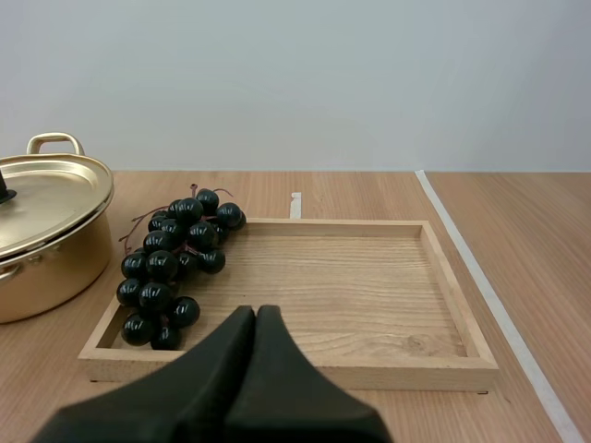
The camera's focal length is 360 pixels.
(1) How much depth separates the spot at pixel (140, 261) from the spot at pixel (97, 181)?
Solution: 6.2 cm
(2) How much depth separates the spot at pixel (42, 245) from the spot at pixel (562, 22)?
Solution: 13.1 cm
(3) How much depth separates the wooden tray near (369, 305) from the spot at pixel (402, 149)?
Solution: 18.3 cm
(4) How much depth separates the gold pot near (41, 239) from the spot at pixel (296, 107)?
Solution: 19.1 cm
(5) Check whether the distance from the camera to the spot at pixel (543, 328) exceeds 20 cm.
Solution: Yep
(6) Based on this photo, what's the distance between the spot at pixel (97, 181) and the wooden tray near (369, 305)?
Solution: 25.3 cm
